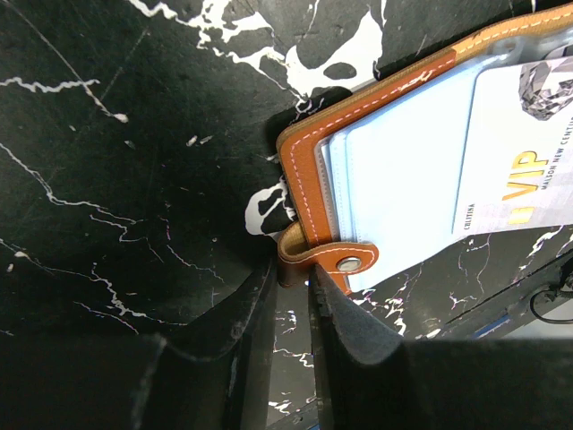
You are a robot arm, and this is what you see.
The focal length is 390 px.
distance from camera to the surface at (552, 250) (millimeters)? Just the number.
272
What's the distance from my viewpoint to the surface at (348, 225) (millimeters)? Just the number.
134
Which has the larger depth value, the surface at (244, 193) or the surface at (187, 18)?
surface at (244, 193)
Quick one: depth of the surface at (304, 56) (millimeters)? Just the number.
96
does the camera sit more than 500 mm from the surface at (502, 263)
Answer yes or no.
No
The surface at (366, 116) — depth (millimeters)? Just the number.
107
